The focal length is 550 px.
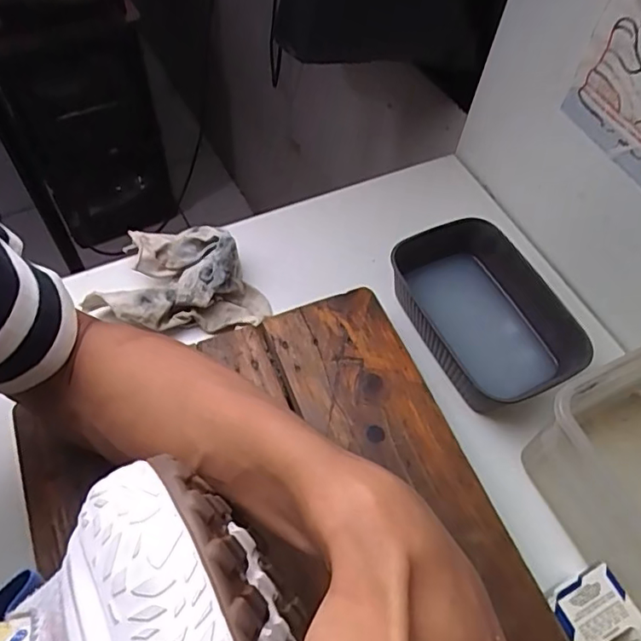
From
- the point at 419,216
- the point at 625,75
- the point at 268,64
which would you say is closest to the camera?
the point at 625,75

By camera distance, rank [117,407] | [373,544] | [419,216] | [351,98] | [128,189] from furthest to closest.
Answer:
1. [128,189]
2. [351,98]
3. [419,216]
4. [117,407]
5. [373,544]

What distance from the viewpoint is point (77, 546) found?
0.614ft

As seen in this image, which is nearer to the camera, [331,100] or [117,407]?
[117,407]

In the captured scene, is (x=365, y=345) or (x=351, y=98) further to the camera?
(x=351, y=98)

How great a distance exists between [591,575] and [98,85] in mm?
1267

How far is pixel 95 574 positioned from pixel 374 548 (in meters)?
0.09

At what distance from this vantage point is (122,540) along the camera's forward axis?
173 millimetres

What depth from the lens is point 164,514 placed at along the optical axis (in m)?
0.18

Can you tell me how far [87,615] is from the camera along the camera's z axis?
0.555ft

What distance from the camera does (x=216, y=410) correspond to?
23.7 cm

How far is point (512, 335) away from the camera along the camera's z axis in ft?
1.61

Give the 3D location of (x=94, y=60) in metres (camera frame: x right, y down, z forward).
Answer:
(-0.480, -0.552, 1.166)

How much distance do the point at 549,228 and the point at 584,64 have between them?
159mm

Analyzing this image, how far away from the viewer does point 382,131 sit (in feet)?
3.08

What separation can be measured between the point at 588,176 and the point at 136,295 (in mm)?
397

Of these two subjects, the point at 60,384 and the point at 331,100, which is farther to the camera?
the point at 331,100

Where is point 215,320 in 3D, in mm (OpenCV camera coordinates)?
(-91, 0, 477)

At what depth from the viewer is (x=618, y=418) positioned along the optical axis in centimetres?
44.5

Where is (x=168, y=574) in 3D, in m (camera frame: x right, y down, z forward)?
(-0.045, 0.075, 0.163)

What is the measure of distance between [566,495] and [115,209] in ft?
4.14

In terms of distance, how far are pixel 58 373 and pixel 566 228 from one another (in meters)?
0.45

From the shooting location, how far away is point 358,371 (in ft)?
1.39
